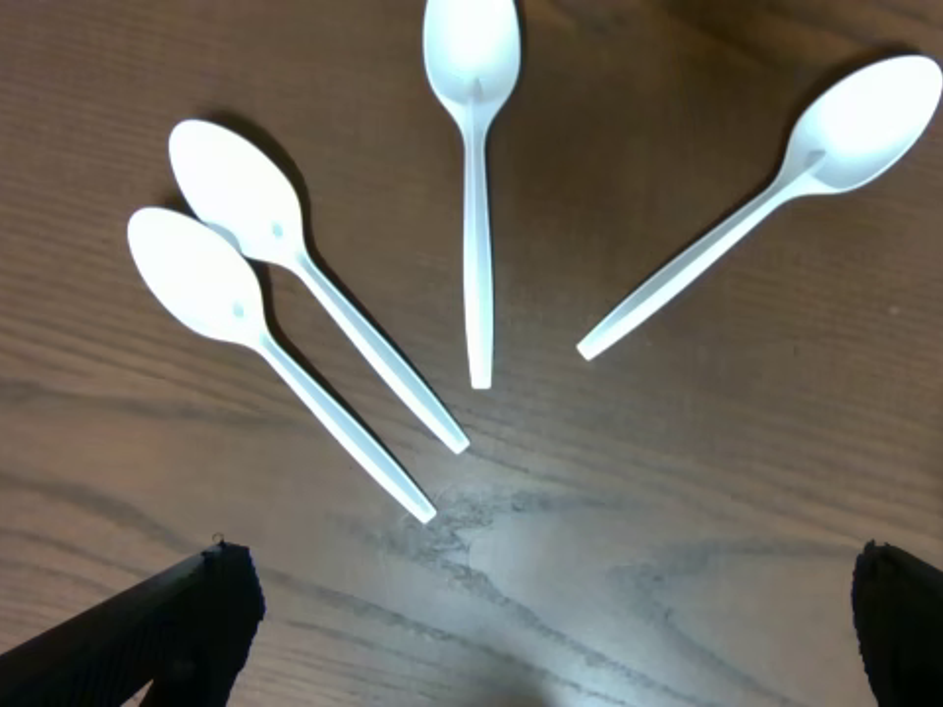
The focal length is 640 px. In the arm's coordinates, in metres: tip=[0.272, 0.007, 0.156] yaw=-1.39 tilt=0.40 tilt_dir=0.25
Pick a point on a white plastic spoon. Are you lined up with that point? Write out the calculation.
White plastic spoon: at (474, 81)
Spot straight below the gripper: (556, 415)
Gap right in the image ≈ -0.034 m
Gap up in the image ≈ 0.131 m
Image right, in the arm's axes = (cos(yaw), sin(yaw)) = (cos(-1.39), sin(-1.39)) = (0.180, -0.984)
Image up, in the arm's axes = (-sin(yaw), cos(yaw)) = (0.984, 0.180)
Move = gap right × image right + gap up × image up = -0.034 × (0.180, -0.984) + 0.131 × (0.984, 0.180) = (0.123, 0.057) m
Target = tip + move = (0.272, 0.007) + (0.123, 0.057) = (0.395, 0.064) m
Length of the move = √(0.123² + 0.057²) = 0.136 m
Lined up (within 0.02 m)? 0.136 ≥ 0.02, so no
